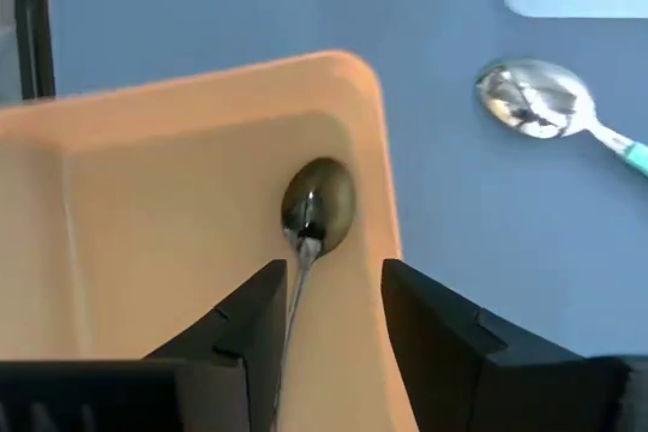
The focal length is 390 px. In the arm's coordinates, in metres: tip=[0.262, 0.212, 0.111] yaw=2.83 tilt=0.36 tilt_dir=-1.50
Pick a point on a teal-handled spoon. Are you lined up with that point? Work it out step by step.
Teal-handled spoon: pixel (571, 114)
Spot straight below the gripper: (352, 245)
Error right in the image ≈ 0.114 m
Error up in the image ≈ 0.069 m
Image right, in the arm's axes = (cos(yaw), sin(yaw)) = (cos(2.83), sin(2.83)) = (-0.952, 0.307)
Image up, in the arm's axes = (-sin(yaw), cos(yaw)) = (-0.307, -0.952)
Move = error right × image right + error up × image up = 0.114 × (-0.952, 0.307) + 0.069 × (-0.307, -0.952) = (-0.130, -0.031) m
Target = tip + move = (0.262, 0.212) + (-0.130, -0.031) = (0.132, 0.181) m
Length of the move = √((-0.130)² + (-0.031)²) = 0.134 m
Lined up (within 0.02 m)? 0.134 ≥ 0.02, so no
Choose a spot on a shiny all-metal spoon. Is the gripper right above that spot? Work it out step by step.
Shiny all-metal spoon: pixel (316, 214)
Spot straight below the gripper: (352, 245)
Error right in the image ≈ -0.018 m
Error up in the image ≈ 0.017 m
Image right, in the arm's axes = (cos(yaw), sin(yaw)) = (cos(2.83), sin(2.83)) = (-0.952, 0.307)
Image up, in the arm's axes = (-sin(yaw), cos(yaw)) = (-0.307, -0.952)
Move = error right × image right + error up × image up = -0.018 × (-0.952, 0.307) + 0.017 × (-0.307, -0.952) = (0.012, -0.022) m
Target = tip + move = (0.262, 0.212) + (0.012, -0.022) = (0.274, 0.190) m
Length of the move = √(0.012² + (-0.022)²) = 0.025 m
Lined up (within 0.02 m)? 0.025 ≥ 0.02, so no
